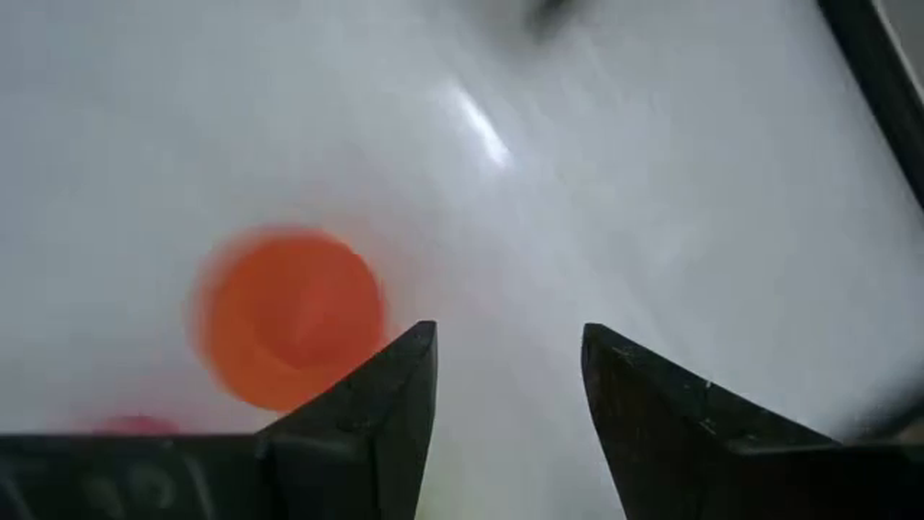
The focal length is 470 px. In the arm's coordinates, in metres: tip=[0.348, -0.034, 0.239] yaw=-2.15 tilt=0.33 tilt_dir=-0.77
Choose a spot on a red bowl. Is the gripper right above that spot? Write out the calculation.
Red bowl: at (289, 318)
Going straight down, the gripper lands at: (458, 276)
Error right in the picture ≈ -0.126 m
Error up in the picture ≈ -0.031 m
Picture right, in the arm's axes = (cos(yaw), sin(yaw)) = (cos(-2.15), sin(-2.15)) = (-0.547, -0.837)
Picture up, in the arm's axes = (-sin(yaw), cos(yaw)) = (0.837, -0.547)
Move = error right × picture right + error up × picture up = -0.126 × (-0.547, -0.837) + (-0.031) × (0.837, -0.547) = (0.043, 0.122) m
Goal = tip + move = (0.348, -0.034) + (0.043, 0.122) = (0.391, 0.088) m
Length of the move = √(0.043² + 0.122²) = 0.129 m
Lined up (within 0.02 m)? 0.129 ≥ 0.02, so no
